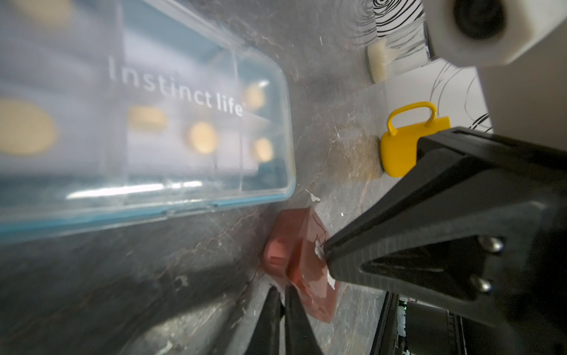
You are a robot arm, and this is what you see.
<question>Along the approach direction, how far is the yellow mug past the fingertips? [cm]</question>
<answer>25.3 cm.</answer>
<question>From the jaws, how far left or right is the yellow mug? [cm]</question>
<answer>19.4 cm right.</answer>
